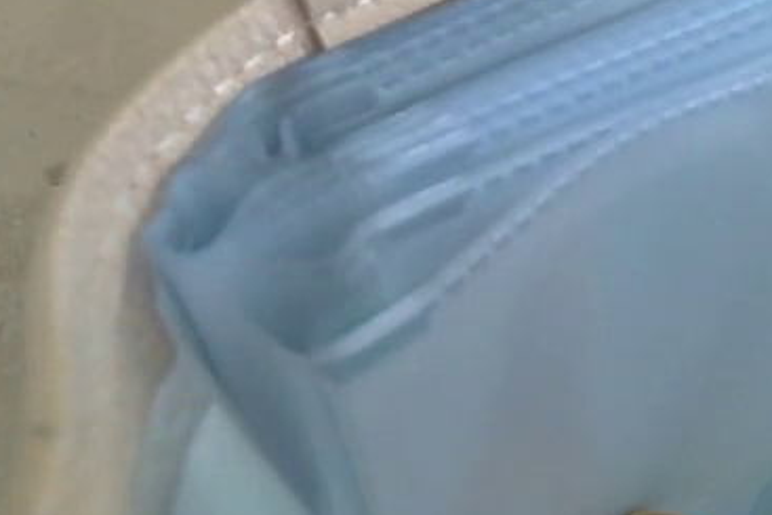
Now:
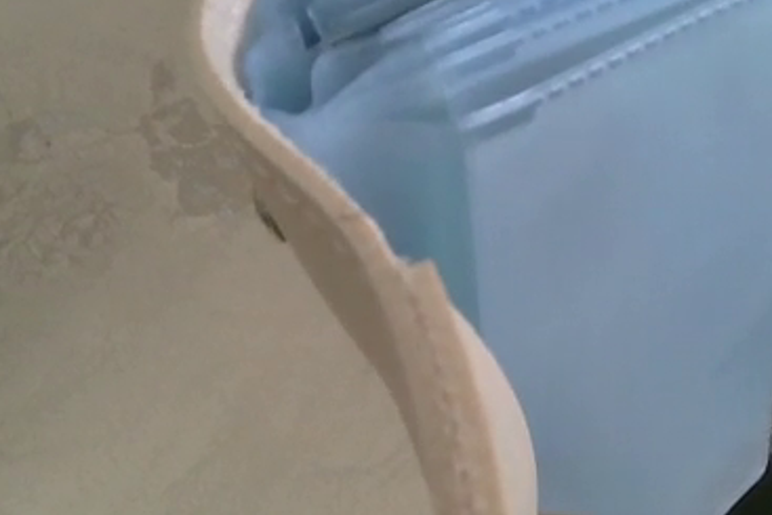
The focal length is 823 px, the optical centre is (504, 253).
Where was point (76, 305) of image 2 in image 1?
hidden
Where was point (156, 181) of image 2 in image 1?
hidden
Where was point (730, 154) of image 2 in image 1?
moved
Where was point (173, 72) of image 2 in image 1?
hidden
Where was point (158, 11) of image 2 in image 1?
hidden
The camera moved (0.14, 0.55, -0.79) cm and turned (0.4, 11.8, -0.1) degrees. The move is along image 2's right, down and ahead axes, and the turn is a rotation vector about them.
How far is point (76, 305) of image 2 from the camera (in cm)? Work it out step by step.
Same point in image 1: hidden, so can't triangulate
Depth by eye ≈ 35.7 cm
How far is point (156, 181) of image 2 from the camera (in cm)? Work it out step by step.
Same point in image 1: hidden, so can't triangulate
Depth by eye ≈ 42.6 cm
